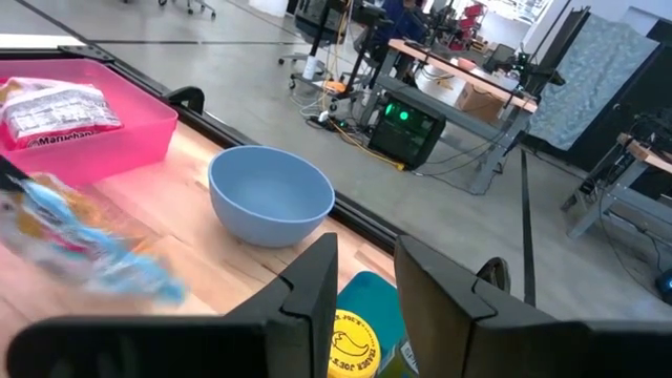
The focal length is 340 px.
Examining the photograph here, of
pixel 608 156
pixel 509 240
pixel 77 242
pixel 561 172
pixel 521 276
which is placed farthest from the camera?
pixel 561 172

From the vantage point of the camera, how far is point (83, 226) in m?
0.216

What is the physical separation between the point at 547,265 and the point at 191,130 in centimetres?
267.3

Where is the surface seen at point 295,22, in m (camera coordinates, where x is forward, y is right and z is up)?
(3.610, -0.431, 1.775)

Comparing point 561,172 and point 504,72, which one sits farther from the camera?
point 561,172

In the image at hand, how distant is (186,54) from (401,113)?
2.192 metres

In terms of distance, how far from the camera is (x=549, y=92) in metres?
4.949

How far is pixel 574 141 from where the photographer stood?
5.070 m

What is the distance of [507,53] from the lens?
3156 millimetres

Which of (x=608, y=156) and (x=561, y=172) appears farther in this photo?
(x=561, y=172)

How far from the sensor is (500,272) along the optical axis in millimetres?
472

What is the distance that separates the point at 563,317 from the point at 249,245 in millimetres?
2282

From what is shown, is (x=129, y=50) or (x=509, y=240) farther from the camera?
(x=129, y=50)

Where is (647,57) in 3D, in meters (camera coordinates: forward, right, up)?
(4.442, 4.064, 1.736)

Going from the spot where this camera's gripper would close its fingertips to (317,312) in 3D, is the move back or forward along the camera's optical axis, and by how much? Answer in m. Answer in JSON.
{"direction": "back", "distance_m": 0.044}

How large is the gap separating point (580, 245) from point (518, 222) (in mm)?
620

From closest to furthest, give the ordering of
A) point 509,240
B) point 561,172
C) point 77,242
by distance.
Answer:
point 77,242
point 509,240
point 561,172

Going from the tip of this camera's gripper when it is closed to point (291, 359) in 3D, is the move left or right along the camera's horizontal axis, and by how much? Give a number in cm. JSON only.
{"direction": "left", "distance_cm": 1.6}

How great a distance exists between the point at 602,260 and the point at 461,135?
5.237 feet

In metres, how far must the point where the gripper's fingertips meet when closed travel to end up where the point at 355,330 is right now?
0.135

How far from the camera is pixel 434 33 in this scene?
3.077 metres

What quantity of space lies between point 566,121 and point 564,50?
39.61 inches

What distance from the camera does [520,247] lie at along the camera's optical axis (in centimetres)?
253.8

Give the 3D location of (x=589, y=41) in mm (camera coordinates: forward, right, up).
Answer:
(4575, 3418, 2006)

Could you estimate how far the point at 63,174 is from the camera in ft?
1.167

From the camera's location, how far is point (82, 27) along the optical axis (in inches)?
114.78

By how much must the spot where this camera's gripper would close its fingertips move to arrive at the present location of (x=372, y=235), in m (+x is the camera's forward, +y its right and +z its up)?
(0.384, 0.041, -0.047)
